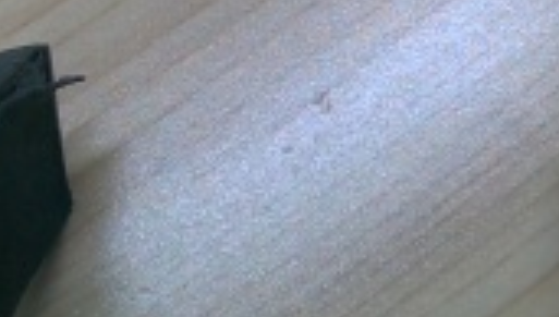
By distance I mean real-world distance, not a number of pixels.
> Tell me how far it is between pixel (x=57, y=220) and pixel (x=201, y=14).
40 millimeters
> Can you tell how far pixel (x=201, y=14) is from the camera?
114 millimeters
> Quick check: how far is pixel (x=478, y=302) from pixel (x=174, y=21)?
63 millimeters
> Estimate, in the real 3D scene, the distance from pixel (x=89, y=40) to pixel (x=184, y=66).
16 millimeters
